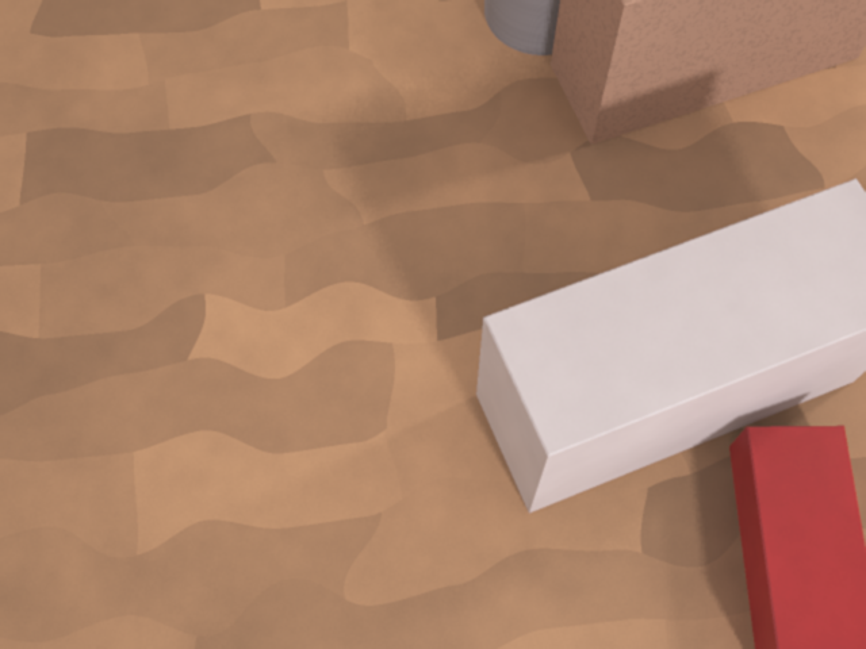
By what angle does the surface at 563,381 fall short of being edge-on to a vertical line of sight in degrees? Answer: 90
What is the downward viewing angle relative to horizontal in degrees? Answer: 66
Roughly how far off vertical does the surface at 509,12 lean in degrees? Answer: 0
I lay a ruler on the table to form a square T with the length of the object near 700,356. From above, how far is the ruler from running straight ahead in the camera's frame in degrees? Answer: 22
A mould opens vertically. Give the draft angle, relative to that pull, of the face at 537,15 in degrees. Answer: 0
